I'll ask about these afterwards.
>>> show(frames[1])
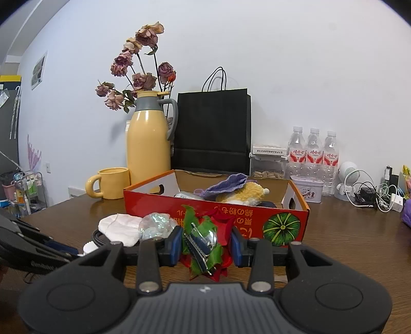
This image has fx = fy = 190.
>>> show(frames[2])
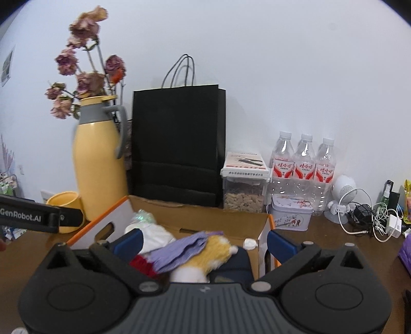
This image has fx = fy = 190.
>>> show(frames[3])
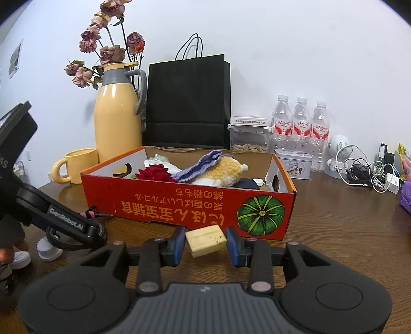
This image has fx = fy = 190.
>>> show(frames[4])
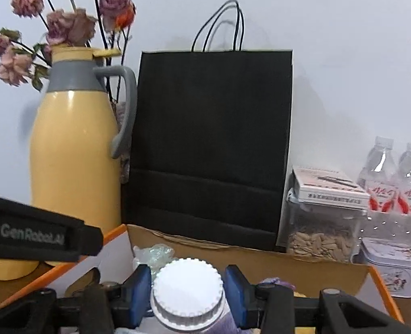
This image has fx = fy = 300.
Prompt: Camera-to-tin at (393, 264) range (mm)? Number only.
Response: 352

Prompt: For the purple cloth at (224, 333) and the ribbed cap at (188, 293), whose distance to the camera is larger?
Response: purple cloth

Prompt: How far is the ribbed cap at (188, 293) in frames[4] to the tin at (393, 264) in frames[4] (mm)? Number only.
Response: 368

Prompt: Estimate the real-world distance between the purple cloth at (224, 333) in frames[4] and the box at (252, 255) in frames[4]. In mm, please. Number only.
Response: 159

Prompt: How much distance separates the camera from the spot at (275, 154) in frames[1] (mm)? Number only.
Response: 495

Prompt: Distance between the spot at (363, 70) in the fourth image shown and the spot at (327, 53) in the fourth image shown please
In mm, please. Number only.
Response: 70

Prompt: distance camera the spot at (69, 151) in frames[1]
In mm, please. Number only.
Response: 1062

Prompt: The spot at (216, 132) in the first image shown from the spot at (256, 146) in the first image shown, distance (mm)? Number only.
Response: 145

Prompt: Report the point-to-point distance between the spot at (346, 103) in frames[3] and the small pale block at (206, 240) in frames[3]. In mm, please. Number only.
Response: 644

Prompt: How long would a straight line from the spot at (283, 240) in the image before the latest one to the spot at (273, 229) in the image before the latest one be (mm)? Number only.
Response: 27

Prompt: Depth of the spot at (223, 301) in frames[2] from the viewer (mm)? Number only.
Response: 50

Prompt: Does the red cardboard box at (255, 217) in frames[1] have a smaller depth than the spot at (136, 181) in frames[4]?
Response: yes

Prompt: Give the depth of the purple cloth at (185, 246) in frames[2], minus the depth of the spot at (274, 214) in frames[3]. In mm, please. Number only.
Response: 37

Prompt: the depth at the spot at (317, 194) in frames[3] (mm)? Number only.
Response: 376

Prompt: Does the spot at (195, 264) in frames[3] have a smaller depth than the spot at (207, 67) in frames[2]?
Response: yes

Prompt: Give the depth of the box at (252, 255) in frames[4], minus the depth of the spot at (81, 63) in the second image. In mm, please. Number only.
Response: -207

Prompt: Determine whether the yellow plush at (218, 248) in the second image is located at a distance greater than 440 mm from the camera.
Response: no

